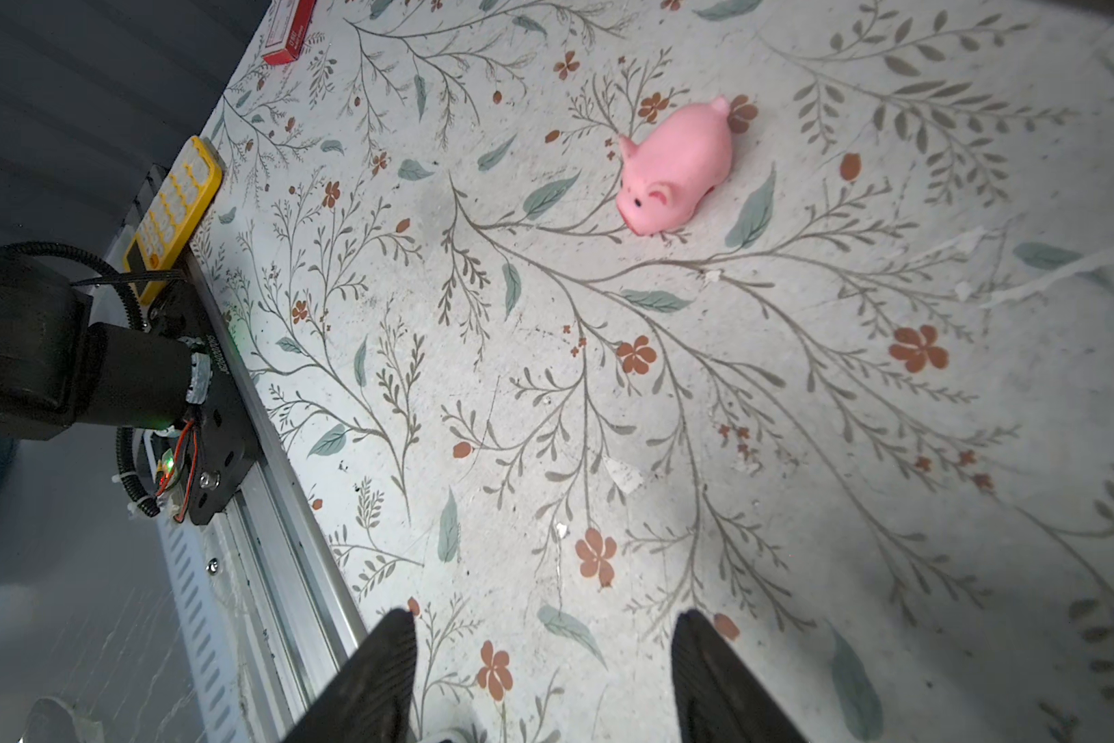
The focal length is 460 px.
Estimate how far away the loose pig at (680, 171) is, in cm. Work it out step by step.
Actual span ≈ 3.2 cm
Edge pixels: (658, 124), (698, 208)
Span in the image = sqrt((698 - 658)^2 + (208 - 124)^2) = 93 px
Depth = focal length * actual span / span in the image = 460 * 3.2 / 93 = 15.8 cm
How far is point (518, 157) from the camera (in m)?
0.235
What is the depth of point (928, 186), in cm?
14.5
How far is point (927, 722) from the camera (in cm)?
12.2
